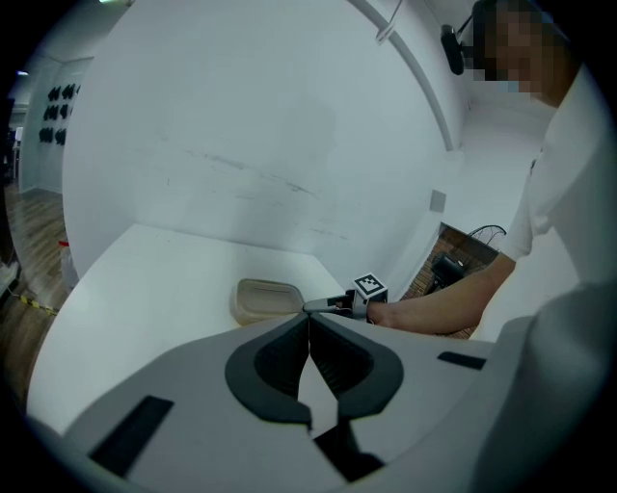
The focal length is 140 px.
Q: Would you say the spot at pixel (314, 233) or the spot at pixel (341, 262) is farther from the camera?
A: the spot at pixel (341, 262)
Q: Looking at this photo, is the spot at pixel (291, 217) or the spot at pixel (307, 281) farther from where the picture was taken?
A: the spot at pixel (291, 217)
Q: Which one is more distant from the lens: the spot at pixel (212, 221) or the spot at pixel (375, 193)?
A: the spot at pixel (375, 193)
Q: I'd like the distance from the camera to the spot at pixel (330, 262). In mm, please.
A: 872 mm
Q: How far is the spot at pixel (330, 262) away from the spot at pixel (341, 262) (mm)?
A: 96 mm
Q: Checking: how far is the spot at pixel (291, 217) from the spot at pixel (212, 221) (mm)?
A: 321 mm
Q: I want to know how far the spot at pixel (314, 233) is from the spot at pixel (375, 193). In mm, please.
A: 430 mm
